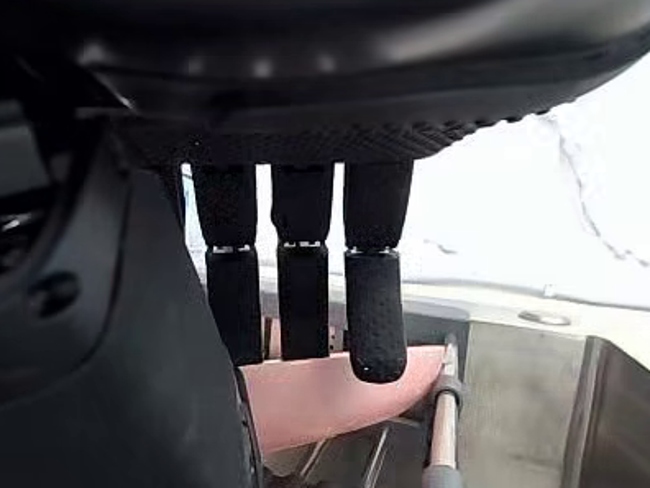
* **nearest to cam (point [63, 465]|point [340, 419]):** Point [63, 465]
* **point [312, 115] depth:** 68 millimetres
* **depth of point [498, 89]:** 69 millimetres
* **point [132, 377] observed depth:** 60 millimetres
